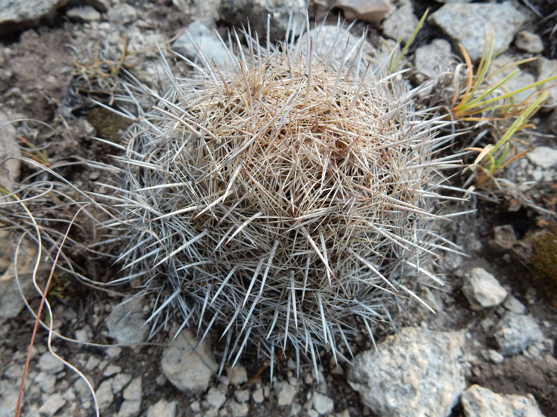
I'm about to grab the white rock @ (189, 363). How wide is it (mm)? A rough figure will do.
15 millimeters

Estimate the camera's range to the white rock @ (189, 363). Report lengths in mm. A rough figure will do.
121 millimeters

